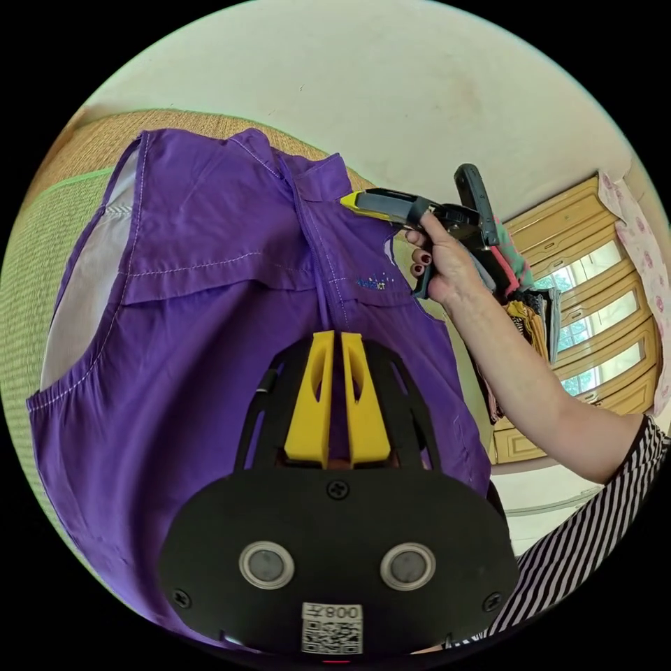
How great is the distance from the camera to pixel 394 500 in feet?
0.145
